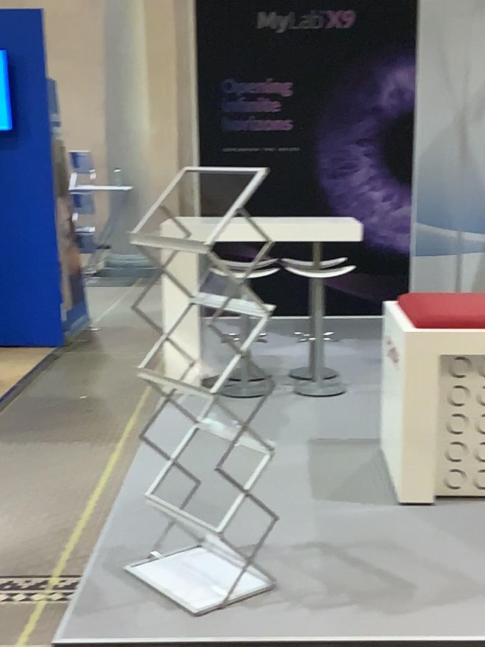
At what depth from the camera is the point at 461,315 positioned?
13.3 ft

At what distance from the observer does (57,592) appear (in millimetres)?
3310

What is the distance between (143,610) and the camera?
3159 mm

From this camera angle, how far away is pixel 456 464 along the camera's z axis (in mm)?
4125

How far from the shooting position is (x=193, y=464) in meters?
3.68

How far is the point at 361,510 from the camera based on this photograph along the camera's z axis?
3.98 meters

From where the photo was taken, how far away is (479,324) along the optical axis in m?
3.99

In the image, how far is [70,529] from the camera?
12.7 ft

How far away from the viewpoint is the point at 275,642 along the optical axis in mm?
2934
